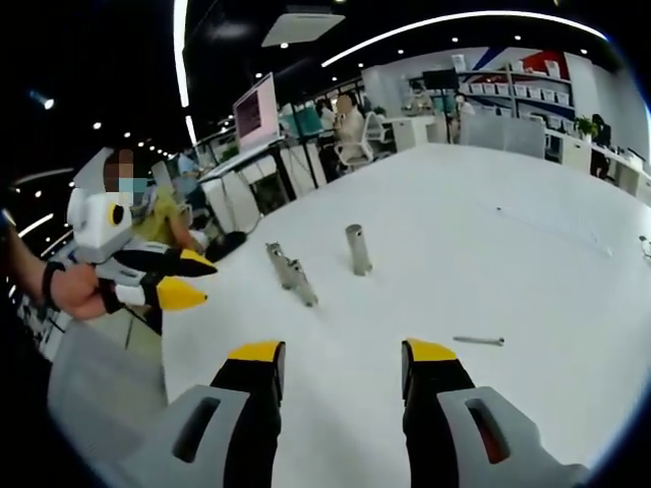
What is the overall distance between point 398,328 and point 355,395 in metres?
0.079

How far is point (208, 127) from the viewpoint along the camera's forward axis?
12.780 feet

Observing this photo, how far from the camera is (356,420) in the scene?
13.1 centimetres

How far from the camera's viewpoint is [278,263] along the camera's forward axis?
10.59 inches

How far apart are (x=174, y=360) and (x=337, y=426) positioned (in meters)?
0.245

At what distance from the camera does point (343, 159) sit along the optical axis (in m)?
2.145

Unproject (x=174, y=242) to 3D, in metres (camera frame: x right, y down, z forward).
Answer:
(-0.738, -0.026, 0.779)

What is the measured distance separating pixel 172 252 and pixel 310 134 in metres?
1.774

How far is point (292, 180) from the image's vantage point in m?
2.037

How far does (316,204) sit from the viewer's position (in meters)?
0.528

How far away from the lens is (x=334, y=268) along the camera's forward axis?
0.303m

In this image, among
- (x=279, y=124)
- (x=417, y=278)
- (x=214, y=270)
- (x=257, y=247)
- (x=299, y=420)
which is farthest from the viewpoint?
(x=279, y=124)

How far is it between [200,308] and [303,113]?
178.3 centimetres

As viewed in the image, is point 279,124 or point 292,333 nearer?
point 292,333

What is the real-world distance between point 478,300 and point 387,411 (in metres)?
0.147

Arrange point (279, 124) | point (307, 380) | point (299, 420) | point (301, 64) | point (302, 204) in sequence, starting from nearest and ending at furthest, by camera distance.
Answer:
point (299, 420) < point (307, 380) < point (302, 204) < point (279, 124) < point (301, 64)

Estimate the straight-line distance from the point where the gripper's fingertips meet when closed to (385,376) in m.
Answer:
0.071

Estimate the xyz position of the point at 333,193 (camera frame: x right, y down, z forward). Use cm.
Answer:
(-0.9, -14.6, 56.4)

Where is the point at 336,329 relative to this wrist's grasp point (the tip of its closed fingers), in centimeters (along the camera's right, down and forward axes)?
(-0.4, 2.4, 9.1)

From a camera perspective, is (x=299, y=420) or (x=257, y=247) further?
(x=257, y=247)

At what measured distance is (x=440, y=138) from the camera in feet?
10.413

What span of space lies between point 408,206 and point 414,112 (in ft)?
15.218

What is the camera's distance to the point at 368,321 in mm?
214

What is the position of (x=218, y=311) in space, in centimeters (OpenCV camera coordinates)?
(-17.9, 9.6, 28.1)

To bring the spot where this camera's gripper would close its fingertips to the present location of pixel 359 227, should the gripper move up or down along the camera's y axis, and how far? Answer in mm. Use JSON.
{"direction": "up", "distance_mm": 86}

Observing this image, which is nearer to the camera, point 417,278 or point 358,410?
point 358,410

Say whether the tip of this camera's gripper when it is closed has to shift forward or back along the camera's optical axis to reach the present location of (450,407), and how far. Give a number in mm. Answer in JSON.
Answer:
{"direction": "back", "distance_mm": 78}
